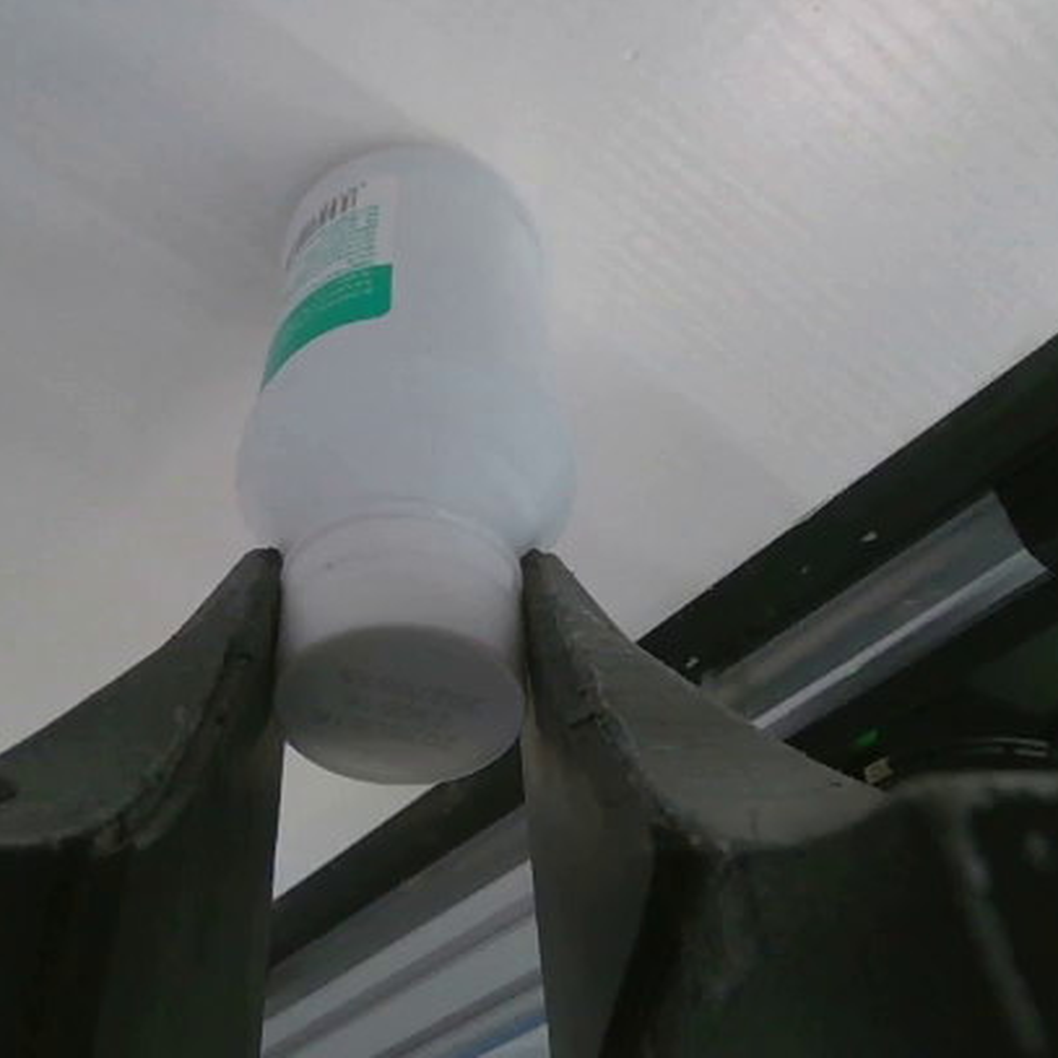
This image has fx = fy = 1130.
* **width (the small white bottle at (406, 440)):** 4 cm
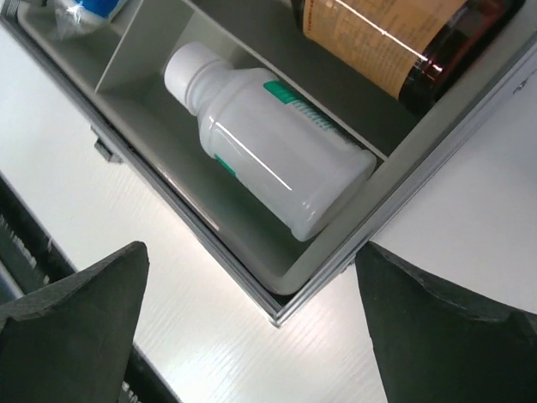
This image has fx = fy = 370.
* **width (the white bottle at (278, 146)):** 4 cm
